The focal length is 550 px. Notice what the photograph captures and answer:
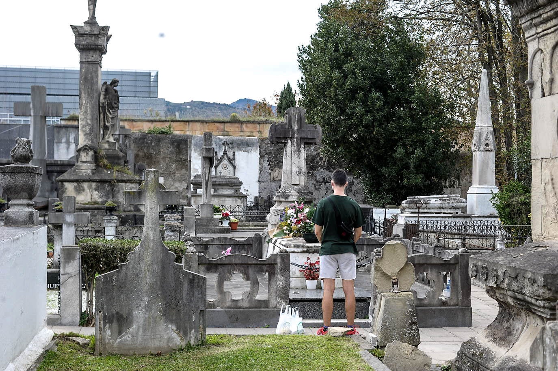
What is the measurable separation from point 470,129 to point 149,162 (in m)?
18.0

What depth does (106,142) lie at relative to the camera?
54.4 feet

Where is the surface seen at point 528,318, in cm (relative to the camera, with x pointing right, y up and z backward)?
(174, -93, -382)

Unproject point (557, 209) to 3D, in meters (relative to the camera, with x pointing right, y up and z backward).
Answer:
(1.91, -0.16, -3.75)

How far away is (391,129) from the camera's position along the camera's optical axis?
77.4 feet

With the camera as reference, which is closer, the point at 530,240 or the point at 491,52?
the point at 530,240

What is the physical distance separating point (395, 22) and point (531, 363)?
2283 cm

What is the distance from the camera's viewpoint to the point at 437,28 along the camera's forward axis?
22.9 metres

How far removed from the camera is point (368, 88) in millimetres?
24281

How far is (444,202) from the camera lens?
17750mm

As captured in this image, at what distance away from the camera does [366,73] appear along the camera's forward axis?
24.0 metres

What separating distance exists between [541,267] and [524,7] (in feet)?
6.48

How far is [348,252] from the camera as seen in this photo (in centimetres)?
619

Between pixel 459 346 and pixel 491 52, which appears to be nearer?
pixel 459 346

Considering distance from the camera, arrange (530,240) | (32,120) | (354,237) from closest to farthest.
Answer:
1. (354,237)
2. (530,240)
3. (32,120)

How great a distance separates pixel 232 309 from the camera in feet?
24.7

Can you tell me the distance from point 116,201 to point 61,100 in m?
28.1

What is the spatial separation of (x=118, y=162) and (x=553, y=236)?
1438cm

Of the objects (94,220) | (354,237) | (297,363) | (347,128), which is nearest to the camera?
(297,363)

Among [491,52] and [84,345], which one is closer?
[84,345]

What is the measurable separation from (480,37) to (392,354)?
19.0m

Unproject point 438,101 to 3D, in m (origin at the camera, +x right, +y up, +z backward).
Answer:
(6.96, 3.66, -23.91)

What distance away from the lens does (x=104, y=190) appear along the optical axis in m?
15.9
